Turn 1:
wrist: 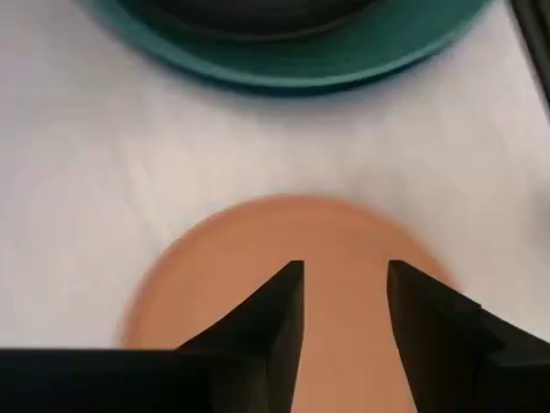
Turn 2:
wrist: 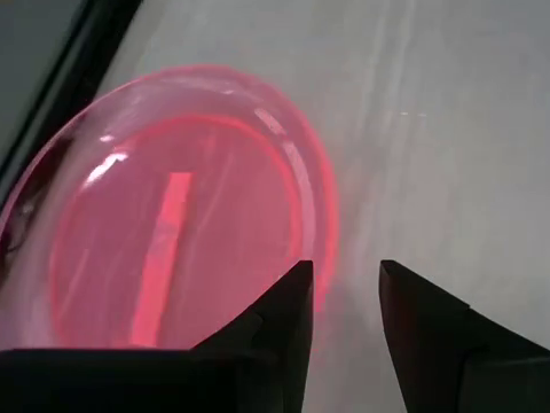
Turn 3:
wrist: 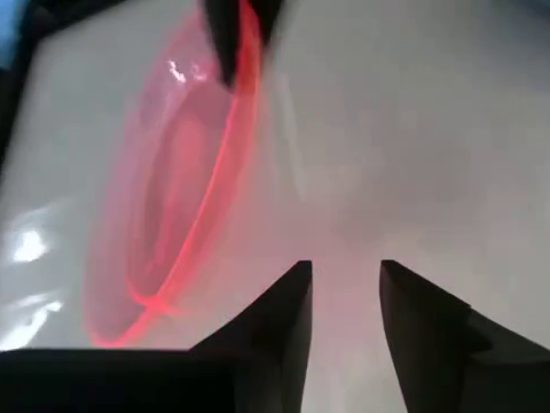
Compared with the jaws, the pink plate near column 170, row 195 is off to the left.
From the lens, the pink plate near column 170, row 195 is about twenty-nine centimetres away.
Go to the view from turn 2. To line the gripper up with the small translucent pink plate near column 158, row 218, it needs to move eight centimetres to the left.
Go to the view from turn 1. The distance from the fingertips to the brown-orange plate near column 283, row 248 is ten centimetres.
